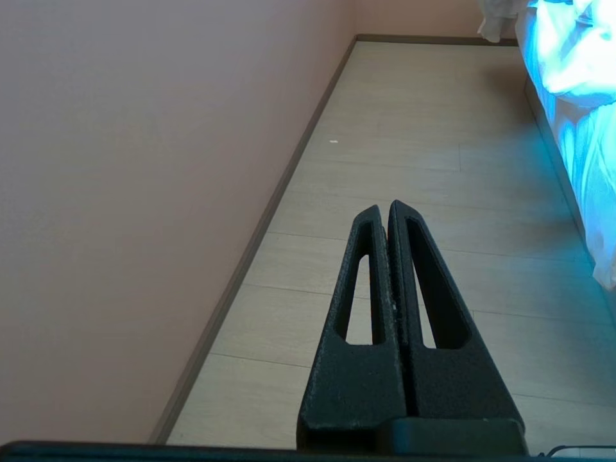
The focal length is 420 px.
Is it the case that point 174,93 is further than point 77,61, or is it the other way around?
point 174,93

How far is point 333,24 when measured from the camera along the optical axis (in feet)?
5.34

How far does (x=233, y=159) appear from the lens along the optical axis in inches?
35.50

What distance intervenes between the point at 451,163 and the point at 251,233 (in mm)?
688

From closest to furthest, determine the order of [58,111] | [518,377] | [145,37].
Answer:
[58,111] < [145,37] < [518,377]

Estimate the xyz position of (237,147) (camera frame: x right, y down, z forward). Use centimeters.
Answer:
(-14.8, -17.6, 90.9)

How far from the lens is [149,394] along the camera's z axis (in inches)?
27.27

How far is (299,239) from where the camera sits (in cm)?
112.5

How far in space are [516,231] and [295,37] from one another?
813mm

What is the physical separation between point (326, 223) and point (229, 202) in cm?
33.6

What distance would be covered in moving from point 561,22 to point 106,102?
0.89m

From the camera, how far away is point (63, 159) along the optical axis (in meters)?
0.47

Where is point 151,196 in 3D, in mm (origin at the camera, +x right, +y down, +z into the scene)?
(-226, -51, 632)

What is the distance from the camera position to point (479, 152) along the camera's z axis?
134.2 centimetres

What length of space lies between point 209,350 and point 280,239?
355mm

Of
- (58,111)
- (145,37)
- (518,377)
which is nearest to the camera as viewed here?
(58,111)

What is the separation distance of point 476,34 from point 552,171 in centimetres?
123.5

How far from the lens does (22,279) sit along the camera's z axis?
0.44 metres

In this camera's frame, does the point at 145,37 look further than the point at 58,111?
Yes

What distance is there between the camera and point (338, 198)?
123.2 centimetres

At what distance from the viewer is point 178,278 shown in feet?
2.42

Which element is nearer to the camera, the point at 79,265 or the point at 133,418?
the point at 79,265

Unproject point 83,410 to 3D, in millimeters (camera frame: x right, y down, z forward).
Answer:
(-282, 227, 548)
